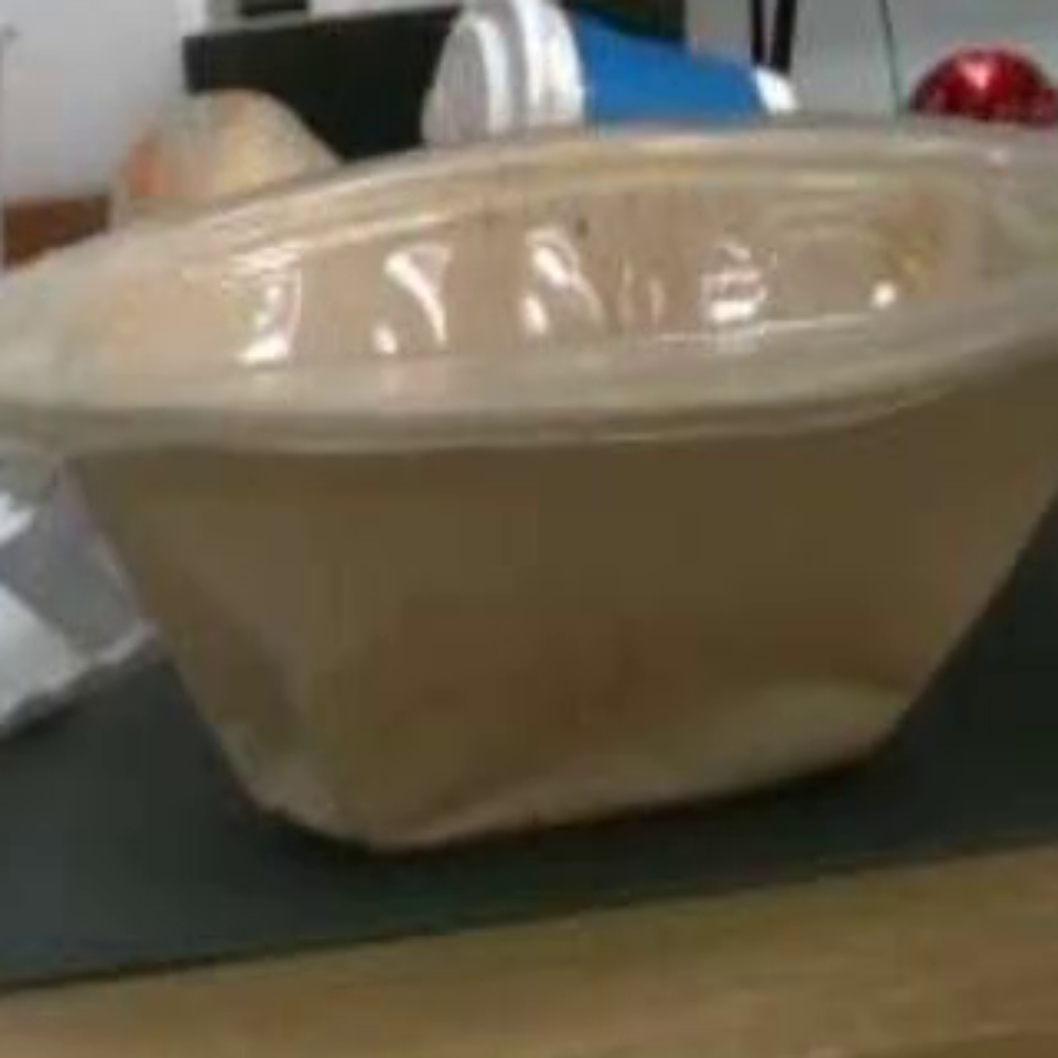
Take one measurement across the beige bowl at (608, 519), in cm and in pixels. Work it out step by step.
Physical size ≈ 10.8 cm
Edges: (543, 136), (658, 804)
Apparent size = √((658 − 543)² + (804 − 136)²) = 678 px
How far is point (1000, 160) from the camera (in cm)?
27.9
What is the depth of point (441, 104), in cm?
54.1
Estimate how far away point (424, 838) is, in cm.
23.3
